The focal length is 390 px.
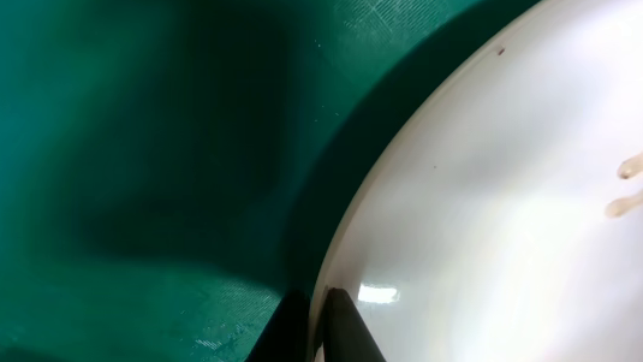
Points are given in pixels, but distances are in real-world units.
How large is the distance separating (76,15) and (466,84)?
0.082 meters

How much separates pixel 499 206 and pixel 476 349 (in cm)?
4.5

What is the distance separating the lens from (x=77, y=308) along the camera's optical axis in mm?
95

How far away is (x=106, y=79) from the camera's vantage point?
0.078m

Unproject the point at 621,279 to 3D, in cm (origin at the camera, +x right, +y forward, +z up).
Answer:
(8.5, 11.0, -2.8)

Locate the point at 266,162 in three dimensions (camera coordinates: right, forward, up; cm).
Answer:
(-1.2, 8.8, 0.4)

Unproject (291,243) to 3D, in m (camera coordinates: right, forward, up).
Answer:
(-0.007, 0.094, -0.015)

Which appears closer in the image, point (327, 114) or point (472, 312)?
point (327, 114)

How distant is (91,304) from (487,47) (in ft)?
0.362

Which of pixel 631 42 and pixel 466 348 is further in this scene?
pixel 466 348

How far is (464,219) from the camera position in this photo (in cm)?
9.7

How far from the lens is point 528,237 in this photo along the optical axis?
10.2 cm

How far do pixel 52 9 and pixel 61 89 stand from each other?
15mm

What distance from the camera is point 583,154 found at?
9.5 cm

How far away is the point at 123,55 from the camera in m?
0.077

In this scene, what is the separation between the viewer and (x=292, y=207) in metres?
0.091

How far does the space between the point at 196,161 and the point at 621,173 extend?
0.343 feet

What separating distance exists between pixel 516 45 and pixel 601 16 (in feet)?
0.061

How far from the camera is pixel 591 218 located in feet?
0.335

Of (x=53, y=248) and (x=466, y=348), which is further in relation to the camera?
(x=466, y=348)

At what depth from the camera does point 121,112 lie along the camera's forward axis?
0.080 m
